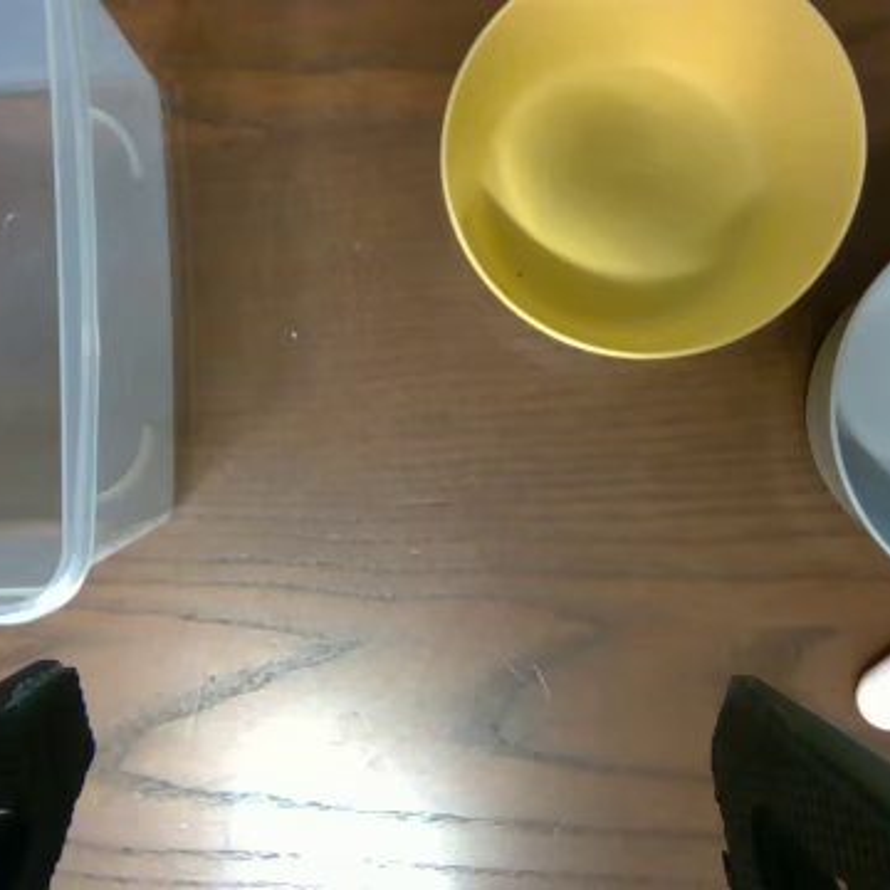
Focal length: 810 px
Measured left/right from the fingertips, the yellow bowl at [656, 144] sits 3.5 in to the right.
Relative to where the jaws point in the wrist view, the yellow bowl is 2.0 in up.
